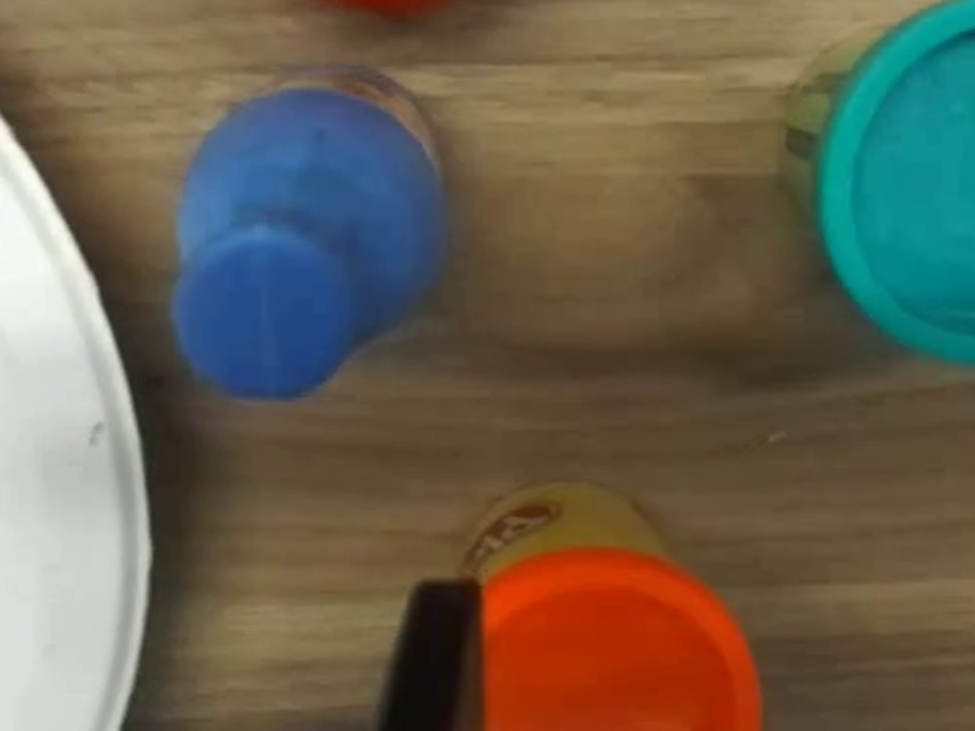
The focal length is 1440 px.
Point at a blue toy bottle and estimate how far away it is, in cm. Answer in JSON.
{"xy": [329, 293], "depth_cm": 13.4}
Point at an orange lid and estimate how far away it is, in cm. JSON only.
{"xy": [618, 661], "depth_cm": 21.1}
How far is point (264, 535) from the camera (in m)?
0.256
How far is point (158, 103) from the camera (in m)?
0.232
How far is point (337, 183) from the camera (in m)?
0.160
